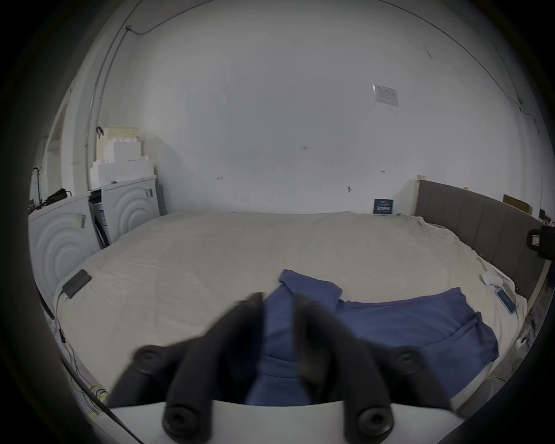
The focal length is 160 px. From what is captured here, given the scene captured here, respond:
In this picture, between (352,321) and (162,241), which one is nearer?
(352,321)

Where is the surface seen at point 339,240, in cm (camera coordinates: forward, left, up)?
(69.2, -27.2, -8.1)

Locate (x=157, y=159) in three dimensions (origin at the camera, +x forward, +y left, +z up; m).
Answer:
(1.191, 1.135, 0.594)

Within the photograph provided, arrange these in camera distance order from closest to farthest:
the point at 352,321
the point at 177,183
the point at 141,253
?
the point at 352,321, the point at 141,253, the point at 177,183

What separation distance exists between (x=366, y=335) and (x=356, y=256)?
338 mm

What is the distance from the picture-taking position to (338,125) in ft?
3.207

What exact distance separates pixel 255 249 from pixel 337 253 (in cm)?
31.5

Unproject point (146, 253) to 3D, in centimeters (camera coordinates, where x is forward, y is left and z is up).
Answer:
(56.0, 57.4, -13.7)

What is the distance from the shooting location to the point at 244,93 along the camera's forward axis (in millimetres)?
959

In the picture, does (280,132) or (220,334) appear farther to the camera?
(280,132)

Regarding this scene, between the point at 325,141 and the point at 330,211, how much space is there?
0.511 meters

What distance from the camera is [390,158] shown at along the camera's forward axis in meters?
0.998

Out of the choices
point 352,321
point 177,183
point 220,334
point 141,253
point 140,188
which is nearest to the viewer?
point 220,334

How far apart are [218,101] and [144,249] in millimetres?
1148

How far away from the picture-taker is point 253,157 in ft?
3.677

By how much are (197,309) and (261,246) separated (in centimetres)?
36.3

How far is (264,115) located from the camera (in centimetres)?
101.2

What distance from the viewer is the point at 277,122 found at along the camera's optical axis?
1022 millimetres

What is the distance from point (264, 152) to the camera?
1103 millimetres

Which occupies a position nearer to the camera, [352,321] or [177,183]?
[352,321]

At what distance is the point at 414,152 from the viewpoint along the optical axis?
0.940m

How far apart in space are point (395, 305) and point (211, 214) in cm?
116.2

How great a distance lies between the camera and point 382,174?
1047mm
